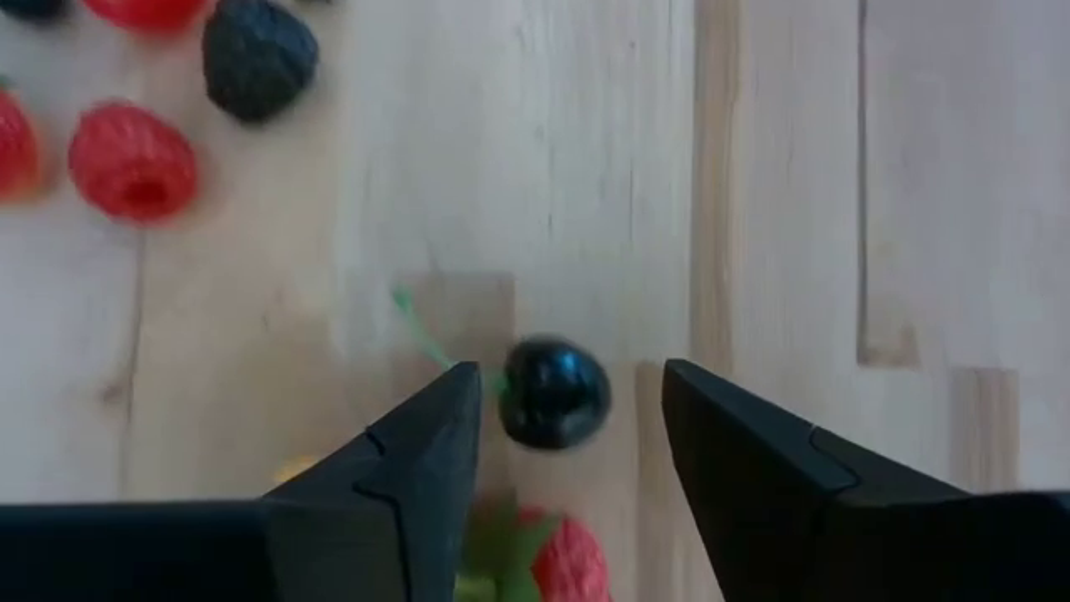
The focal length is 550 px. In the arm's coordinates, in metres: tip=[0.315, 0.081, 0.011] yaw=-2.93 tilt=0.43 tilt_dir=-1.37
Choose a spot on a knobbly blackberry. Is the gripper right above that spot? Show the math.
Knobbly blackberry: at (259, 57)
Going straight down, the gripper lands at: (582, 389)
Error right in the picture ≈ -0.068 m
Error up in the picture ≈ 0.070 m
Picture right, in the arm's axes = (cos(yaw), sin(yaw)) = (cos(-2.93), sin(-2.93)) = (-0.978, -0.210)
Picture up, in the arm's axes = (-sin(yaw), cos(yaw)) = (0.210, -0.978)
Move = error right × picture right + error up × picture up = -0.068 × (-0.978, -0.210) + 0.070 × (0.210, -0.978) = (0.081, -0.054) m
New position = tip + move = (0.315, 0.081) + (0.081, -0.054) = (0.396, 0.027) m
Length of the move = √(0.081² + (-0.054)²) = 0.097 m
Lined up (within 0.02 m)? 0.097 ≥ 0.02, so no
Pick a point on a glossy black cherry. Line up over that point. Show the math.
Glossy black cherry: at (555, 393)
Going straight down, the gripper lands at: (582, 389)
Error right in the picture ≈ -0.005 m
Error up in the picture ≈ -0.001 m
Picture right, in the arm's axes = (cos(yaw), sin(yaw)) = (cos(-2.93), sin(-2.93)) = (-0.978, -0.210)
Picture up, in the arm's axes = (-sin(yaw), cos(yaw)) = (0.210, -0.978)
Move = error right × picture right + error up × picture up = -0.005 × (-0.978, -0.210) + (-0.001) × (0.210, -0.978) = (0.005, 0.002) m
New position = tip + move = (0.315, 0.081) + (0.005, 0.002) = (0.320, 0.083) m
Length of the move = √(0.005² + 0.002²) = 0.005 m
Lined up before moving (within 0.02 m)? 0.005 < 0.02, so yes
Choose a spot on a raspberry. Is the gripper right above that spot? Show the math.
Raspberry: at (132, 163)
Going straight down, the gripper lands at: (582, 389)
Error right in the picture ≈ -0.093 m
Error up in the picture ≈ 0.047 m
Picture right, in the arm's axes = (cos(yaw), sin(yaw)) = (cos(-2.93), sin(-2.93)) = (-0.978, -0.210)
Picture up, in the arm's axes = (-sin(yaw), cos(yaw)) = (0.210, -0.978)
Move = error right × picture right + error up × picture up = -0.093 × (-0.978, -0.210) + 0.047 × (0.210, -0.978) = (0.101, -0.026) m
New position = tip + move = (0.315, 0.081) + (0.101, -0.026) = (0.416, 0.055) m
Length of the move = √(0.101² + (-0.026)²) = 0.104 m
Lined up (within 0.02 m)? 0.104 ≥ 0.02, so no
